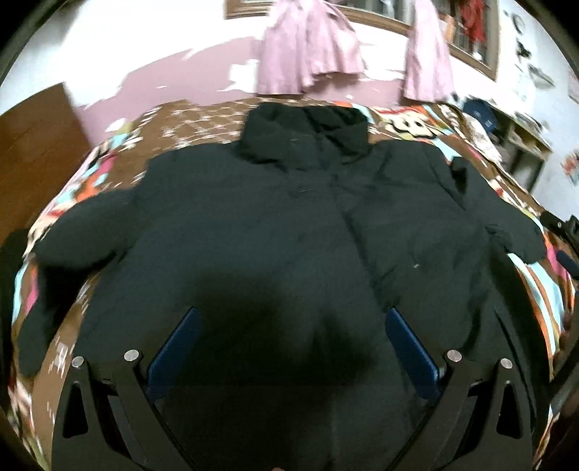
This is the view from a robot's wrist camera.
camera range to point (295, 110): 36.3 centimetres.
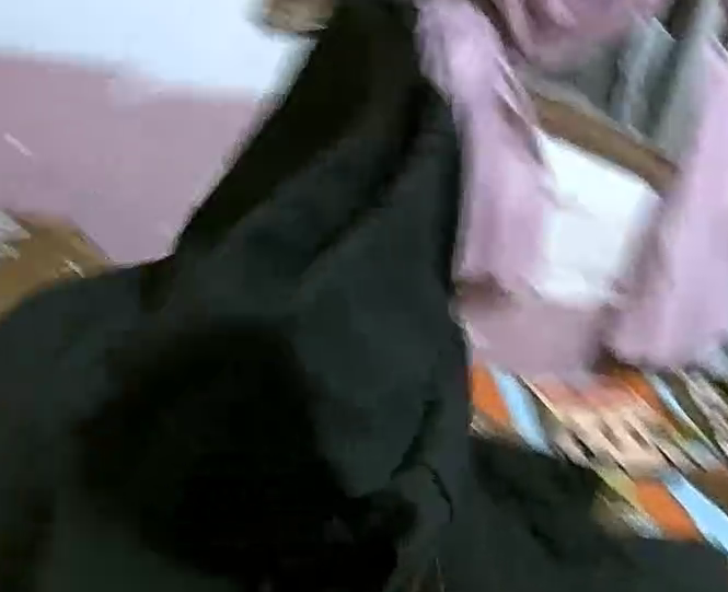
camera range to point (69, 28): 93.1 centimetres.
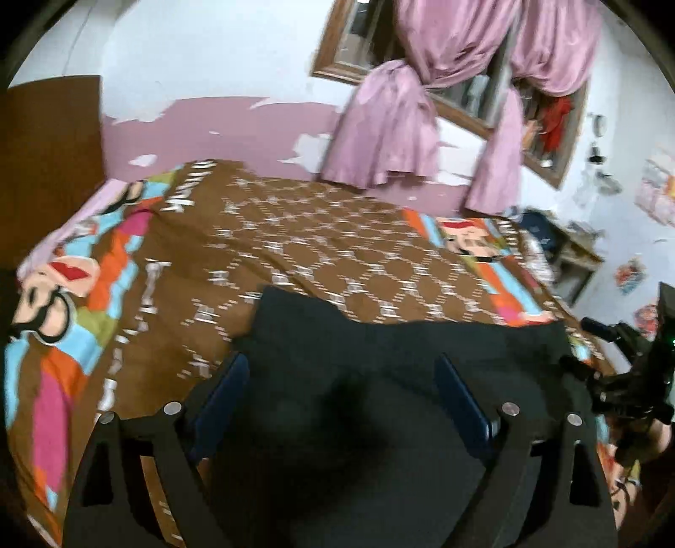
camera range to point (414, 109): 81.6 centimetres.
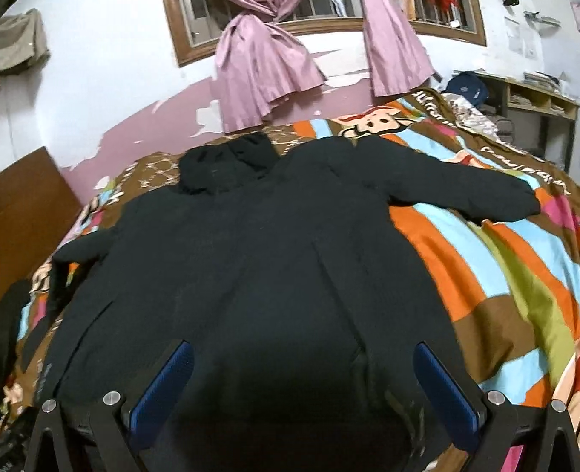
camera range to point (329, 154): 46.1 centimetres.
